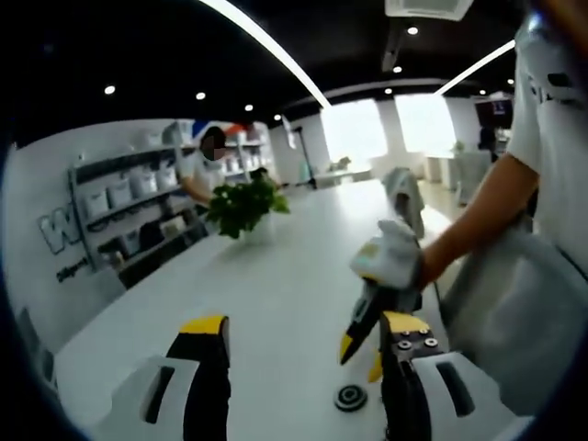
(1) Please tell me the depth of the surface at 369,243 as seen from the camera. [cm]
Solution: 21.8 cm, roughly.
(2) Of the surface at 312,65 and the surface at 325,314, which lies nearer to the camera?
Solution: The surface at 325,314 is the nearer one.
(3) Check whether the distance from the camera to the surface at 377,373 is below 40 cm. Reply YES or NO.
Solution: YES
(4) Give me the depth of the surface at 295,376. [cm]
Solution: I'd estimate 24.2 cm.
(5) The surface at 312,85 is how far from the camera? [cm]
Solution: 299.2 cm from the camera.
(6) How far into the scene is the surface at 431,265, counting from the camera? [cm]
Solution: 22.4 cm, roughly.
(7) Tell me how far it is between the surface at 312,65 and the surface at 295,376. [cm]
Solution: Just about 442.3 cm.
